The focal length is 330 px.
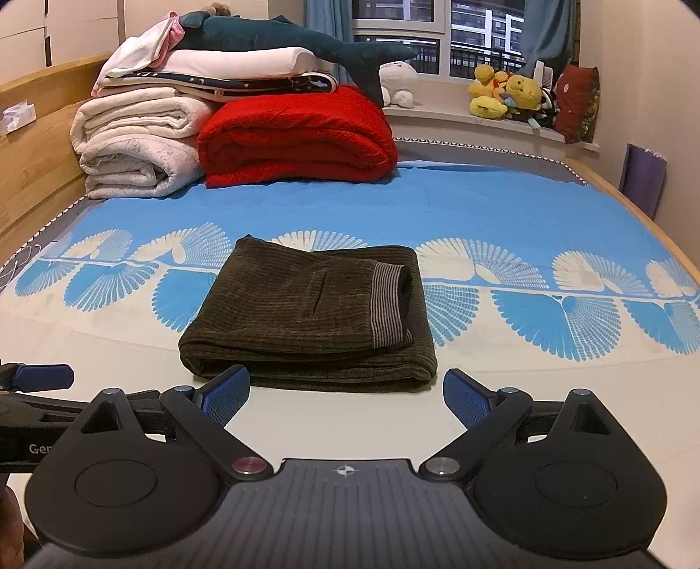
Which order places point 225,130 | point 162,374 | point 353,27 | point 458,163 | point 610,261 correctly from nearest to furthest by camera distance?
point 162,374
point 610,261
point 225,130
point 458,163
point 353,27

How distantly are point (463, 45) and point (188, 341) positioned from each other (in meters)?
2.28

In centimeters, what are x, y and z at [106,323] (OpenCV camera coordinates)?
(-43.6, 5.3, 47.6)

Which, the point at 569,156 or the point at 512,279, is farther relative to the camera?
the point at 569,156

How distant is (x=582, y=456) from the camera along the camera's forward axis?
51mm

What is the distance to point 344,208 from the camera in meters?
0.77

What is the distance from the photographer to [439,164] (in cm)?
100.6

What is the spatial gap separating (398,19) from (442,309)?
6.874ft

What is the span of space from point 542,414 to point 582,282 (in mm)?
626

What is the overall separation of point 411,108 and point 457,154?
0.31 meters

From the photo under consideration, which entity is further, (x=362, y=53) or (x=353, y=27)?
(x=353, y=27)

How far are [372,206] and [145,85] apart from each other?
88.9 cm

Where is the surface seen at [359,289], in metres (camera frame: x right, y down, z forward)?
(0.016, -0.007, 0.436)

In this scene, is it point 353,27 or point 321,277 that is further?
point 353,27

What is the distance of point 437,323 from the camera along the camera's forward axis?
47.3 centimetres

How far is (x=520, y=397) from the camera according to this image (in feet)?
0.27

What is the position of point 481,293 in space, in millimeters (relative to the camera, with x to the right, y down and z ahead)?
(226, -3, 525)

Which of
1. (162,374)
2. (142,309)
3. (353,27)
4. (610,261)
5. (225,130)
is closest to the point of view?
(162,374)

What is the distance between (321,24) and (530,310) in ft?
6.05

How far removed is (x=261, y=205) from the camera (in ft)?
2.63

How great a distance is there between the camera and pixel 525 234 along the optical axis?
0.68 meters

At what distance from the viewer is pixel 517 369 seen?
398 mm

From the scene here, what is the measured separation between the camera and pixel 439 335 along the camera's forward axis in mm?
455
